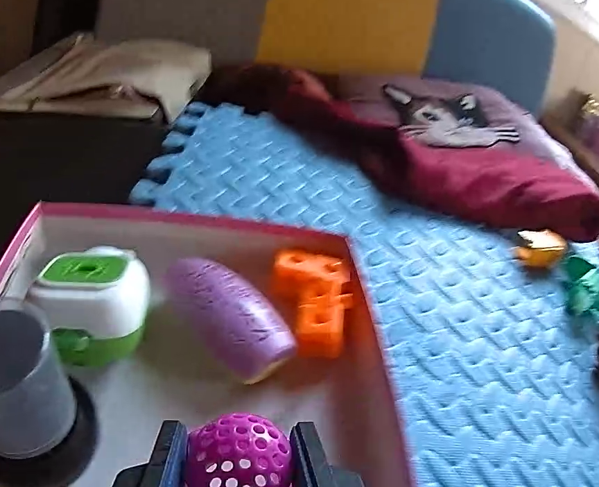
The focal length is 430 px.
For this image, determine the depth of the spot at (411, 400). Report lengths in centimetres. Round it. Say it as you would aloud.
Twenty-one centimetres.
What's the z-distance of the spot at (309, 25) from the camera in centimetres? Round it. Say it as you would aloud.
Eighty-six centimetres.
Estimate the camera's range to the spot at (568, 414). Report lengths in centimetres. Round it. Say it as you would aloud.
Twenty-four centimetres.
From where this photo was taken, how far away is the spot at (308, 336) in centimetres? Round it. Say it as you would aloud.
Twenty centimetres.
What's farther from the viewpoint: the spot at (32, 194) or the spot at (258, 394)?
The spot at (32, 194).
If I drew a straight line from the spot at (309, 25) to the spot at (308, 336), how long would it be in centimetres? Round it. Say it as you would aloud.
Eighty-five centimetres.
